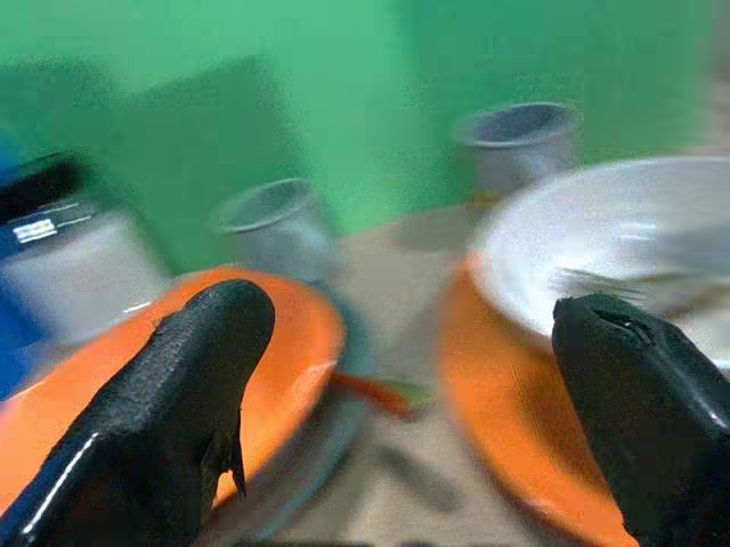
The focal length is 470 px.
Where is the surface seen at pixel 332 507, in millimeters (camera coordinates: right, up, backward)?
(-17, -112, -221)

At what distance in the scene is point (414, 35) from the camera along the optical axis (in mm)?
356

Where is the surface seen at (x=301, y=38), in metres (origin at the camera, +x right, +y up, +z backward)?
(-0.052, 0.185, -0.360)

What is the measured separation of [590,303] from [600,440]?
2.5 cm

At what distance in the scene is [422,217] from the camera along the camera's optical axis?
1.392ft

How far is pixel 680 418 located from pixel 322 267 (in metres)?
0.316

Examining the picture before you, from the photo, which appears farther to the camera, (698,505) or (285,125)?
(285,125)

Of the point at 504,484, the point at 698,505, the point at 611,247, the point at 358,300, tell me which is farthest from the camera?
the point at 358,300

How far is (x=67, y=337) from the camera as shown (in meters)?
0.423

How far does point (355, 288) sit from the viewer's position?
360 millimetres

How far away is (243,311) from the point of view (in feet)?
0.286

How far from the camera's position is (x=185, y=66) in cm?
37.4

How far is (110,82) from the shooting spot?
1.251 feet

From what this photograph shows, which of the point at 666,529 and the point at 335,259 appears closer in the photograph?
the point at 666,529

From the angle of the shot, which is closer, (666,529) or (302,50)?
(666,529)

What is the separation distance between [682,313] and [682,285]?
20mm

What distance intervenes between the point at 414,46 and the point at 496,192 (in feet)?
0.434

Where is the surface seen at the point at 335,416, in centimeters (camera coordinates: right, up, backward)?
(-1.6, -7.2, -23.2)

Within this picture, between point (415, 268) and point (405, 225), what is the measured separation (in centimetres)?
7.5

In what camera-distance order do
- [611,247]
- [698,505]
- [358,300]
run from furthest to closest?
1. [358,300]
2. [611,247]
3. [698,505]

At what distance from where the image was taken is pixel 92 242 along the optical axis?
385 mm

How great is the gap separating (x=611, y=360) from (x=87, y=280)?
41.9 centimetres

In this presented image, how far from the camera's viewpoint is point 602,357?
0.264 feet
